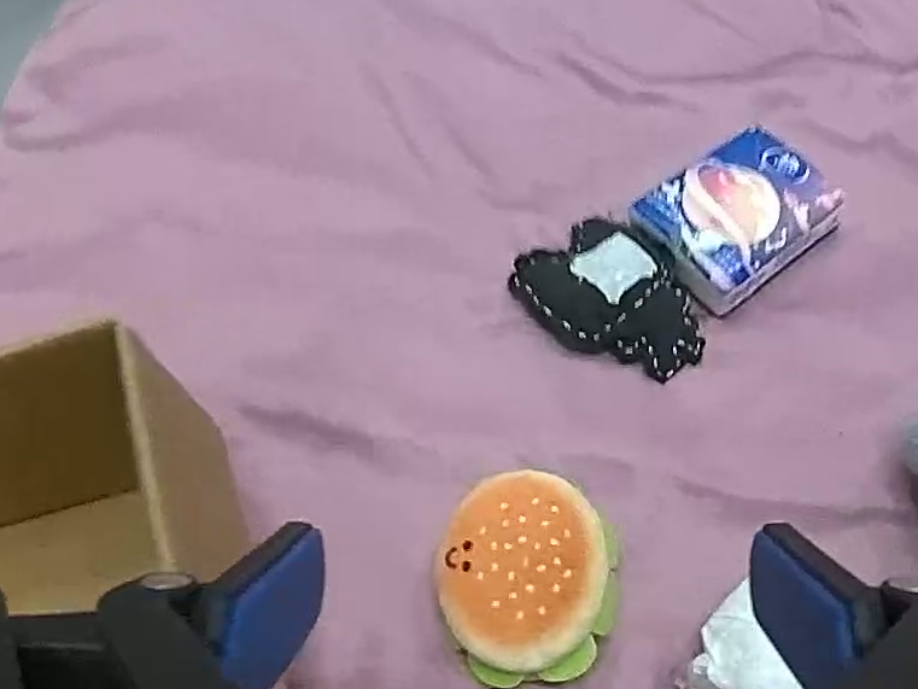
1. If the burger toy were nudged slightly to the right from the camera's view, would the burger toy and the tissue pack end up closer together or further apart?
closer together
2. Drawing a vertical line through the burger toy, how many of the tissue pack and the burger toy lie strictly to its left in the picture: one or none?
none
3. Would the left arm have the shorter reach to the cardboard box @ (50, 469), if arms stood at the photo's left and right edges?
yes
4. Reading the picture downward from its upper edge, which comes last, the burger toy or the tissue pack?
the burger toy
